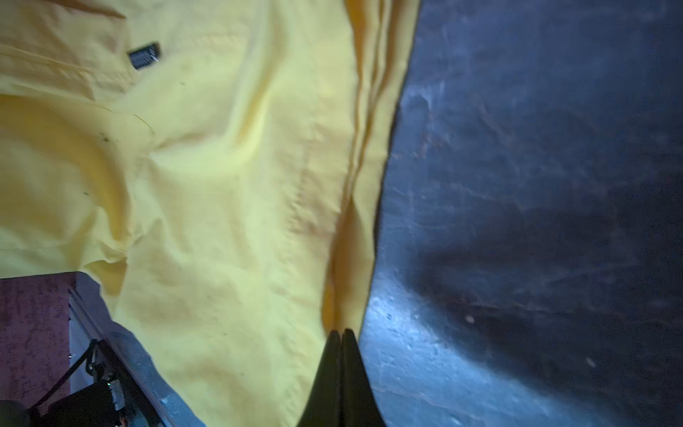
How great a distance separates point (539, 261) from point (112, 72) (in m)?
0.323

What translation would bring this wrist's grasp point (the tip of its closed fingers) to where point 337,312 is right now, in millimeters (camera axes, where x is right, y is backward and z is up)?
(1, -41, -5)

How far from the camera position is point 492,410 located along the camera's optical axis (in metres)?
0.104

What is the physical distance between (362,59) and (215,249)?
15.3 centimetres

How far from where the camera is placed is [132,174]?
232 millimetres

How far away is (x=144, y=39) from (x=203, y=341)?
22.4 cm

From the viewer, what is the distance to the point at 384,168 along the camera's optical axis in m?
0.123

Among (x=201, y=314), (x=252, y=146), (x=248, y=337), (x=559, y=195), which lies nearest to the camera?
(x=559, y=195)

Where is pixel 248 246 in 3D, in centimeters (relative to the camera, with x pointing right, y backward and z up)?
(-5.9, -15.9, -2.3)

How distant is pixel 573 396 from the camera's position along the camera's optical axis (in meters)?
0.089

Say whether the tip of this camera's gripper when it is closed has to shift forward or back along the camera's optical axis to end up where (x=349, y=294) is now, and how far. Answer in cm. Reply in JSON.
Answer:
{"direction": "forward", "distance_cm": 3.9}

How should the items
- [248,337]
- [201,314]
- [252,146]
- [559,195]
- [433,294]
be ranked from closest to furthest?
1. [559,195]
2. [433,294]
3. [252,146]
4. [248,337]
5. [201,314]

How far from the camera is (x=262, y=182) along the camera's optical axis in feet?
0.435

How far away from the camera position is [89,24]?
0.200 m

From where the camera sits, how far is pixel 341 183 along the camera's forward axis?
12.3 centimetres

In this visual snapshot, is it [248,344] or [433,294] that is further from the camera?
[248,344]

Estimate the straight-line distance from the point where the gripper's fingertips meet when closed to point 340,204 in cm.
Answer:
6.1

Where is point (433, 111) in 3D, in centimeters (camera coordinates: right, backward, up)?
(4.4, -11.0, 4.2)

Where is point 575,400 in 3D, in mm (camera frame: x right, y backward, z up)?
(89, -89, -67)

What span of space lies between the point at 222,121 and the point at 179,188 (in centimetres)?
7.4

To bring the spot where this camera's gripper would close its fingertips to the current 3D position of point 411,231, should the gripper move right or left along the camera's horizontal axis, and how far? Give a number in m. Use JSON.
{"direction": "right", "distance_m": 0.038}

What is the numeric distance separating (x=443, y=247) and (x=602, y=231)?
0.053 metres

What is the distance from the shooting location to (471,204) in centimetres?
10.5

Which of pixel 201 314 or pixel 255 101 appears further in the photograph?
pixel 201 314

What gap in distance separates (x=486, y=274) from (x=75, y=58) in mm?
344

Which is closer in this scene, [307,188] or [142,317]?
[307,188]

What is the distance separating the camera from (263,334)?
0.519ft
